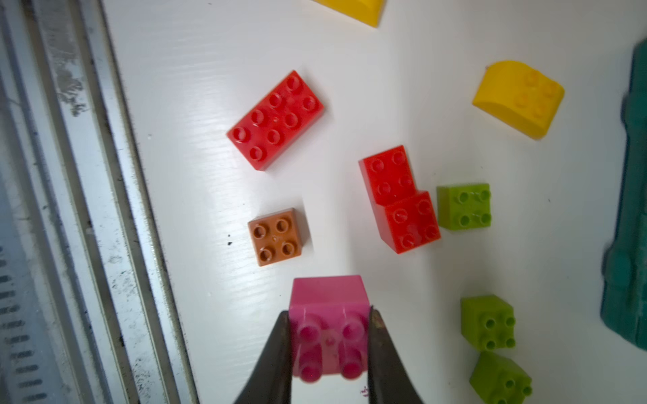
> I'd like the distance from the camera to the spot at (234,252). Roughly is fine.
Roughly 178mm.
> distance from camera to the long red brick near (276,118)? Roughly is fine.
Roughly 157mm.
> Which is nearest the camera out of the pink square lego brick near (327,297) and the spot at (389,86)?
The pink square lego brick near (327,297).
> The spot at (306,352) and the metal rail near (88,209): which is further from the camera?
The metal rail near (88,209).
